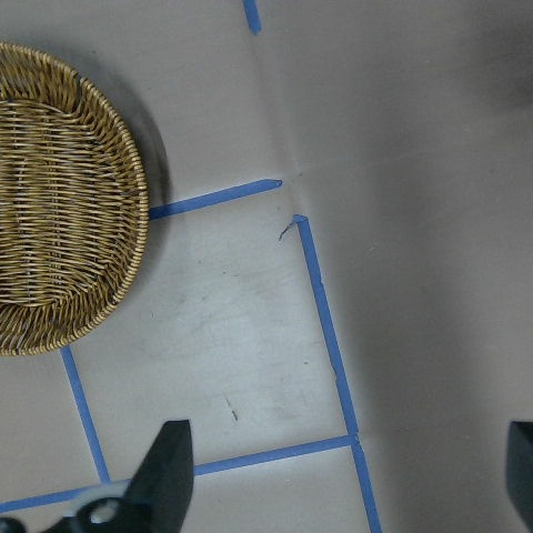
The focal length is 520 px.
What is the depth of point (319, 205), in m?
0.429
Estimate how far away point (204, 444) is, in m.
0.468
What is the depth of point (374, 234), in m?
0.430
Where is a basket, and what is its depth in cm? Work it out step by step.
Location: (34, 147)
Endpoints: (42, 53), (42, 351)
Apparent span = 351 − 53 = 298 px
Physical span ≈ 23.0 cm
Distance = focal length × physical span ÷ apparent span = 520 × 23.0 ÷ 298 = 40.1 cm
